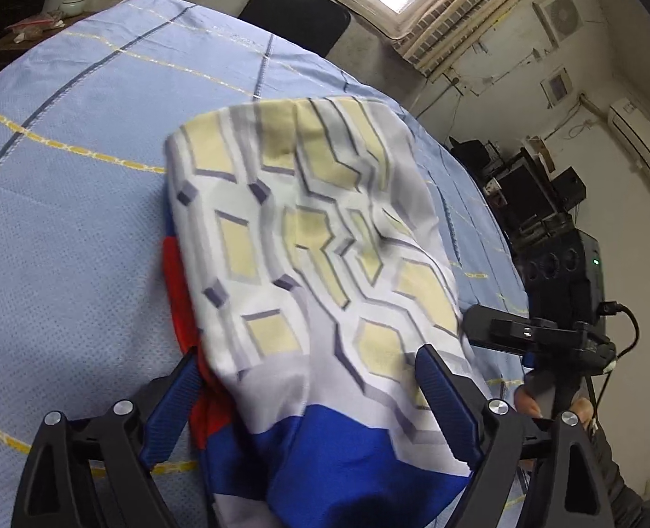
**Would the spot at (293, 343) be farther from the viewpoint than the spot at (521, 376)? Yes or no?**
No

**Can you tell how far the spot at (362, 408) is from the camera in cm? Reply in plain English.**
Depth: 9.7 cm.

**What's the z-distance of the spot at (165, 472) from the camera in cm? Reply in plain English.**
That's 7.8 cm.

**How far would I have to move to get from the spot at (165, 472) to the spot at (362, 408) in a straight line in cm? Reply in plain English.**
8.6 cm

